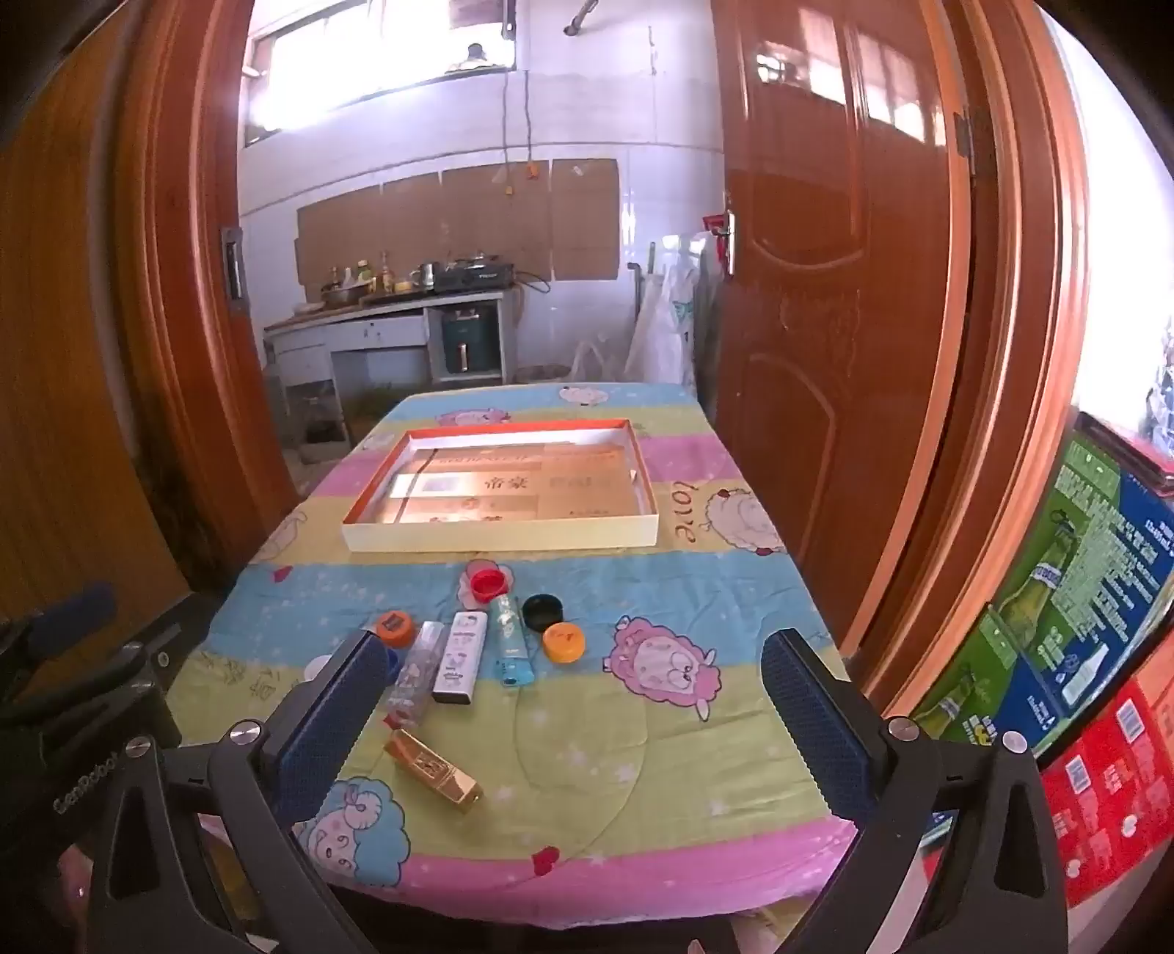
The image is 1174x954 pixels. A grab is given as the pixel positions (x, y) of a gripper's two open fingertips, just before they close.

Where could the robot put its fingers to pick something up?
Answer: [[409, 795], [451, 748]]

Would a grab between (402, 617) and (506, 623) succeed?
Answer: No

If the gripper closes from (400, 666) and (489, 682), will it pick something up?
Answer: Yes

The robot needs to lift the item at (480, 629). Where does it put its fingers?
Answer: [[396, 666], [493, 685]]

